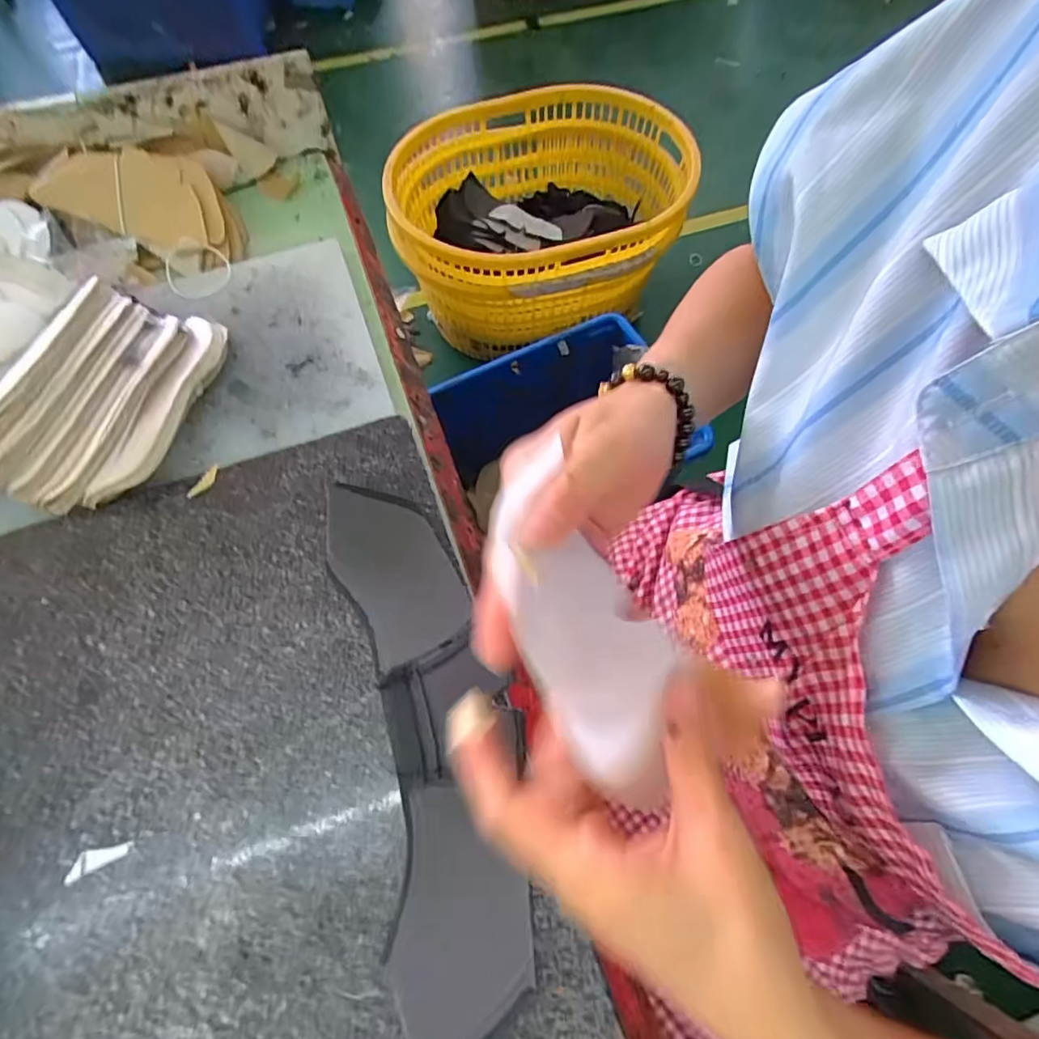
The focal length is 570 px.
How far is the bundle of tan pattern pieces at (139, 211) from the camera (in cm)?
50.6
